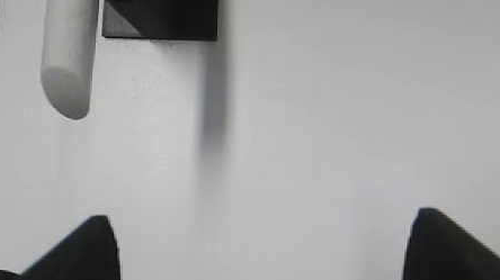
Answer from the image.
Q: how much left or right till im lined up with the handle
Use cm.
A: Left by 7.6 centimetres.
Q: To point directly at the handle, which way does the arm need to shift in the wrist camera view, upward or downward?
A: Up.
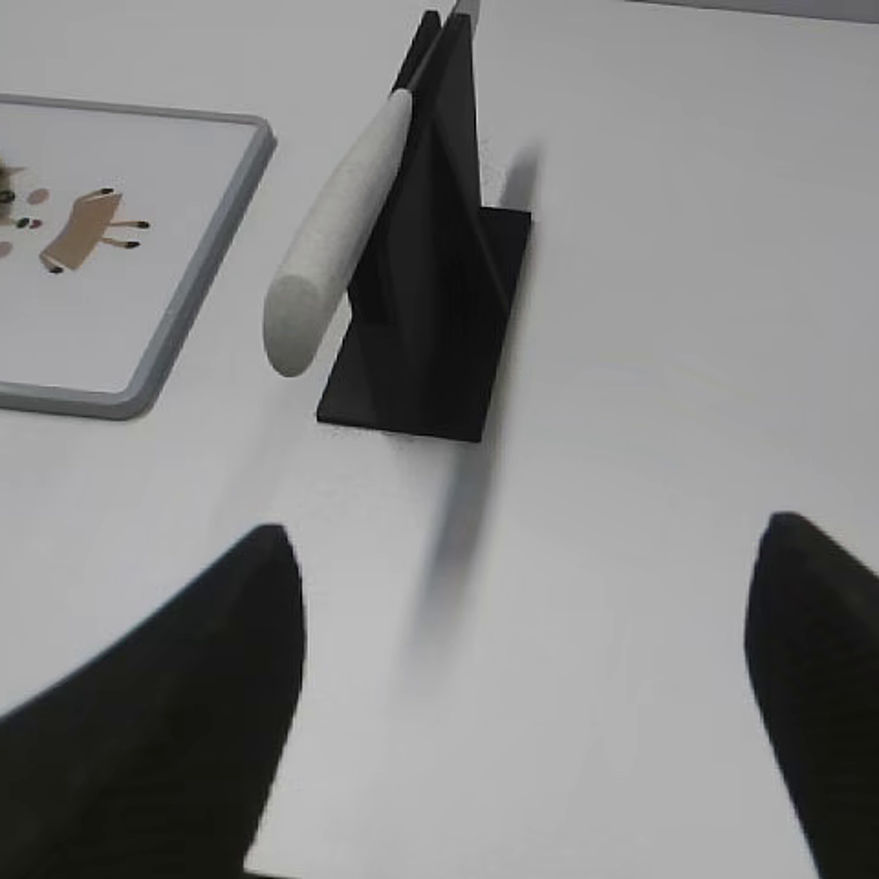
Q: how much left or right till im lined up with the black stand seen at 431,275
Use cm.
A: Left by 3.9 centimetres.
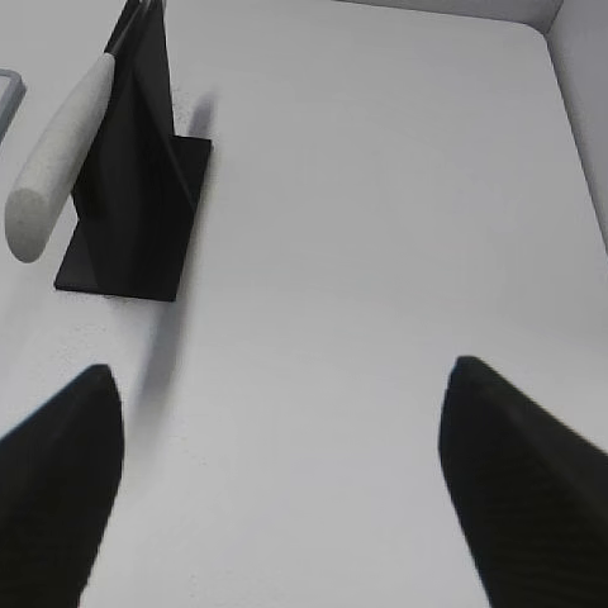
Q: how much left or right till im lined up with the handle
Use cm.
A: Left by 9.6 centimetres.
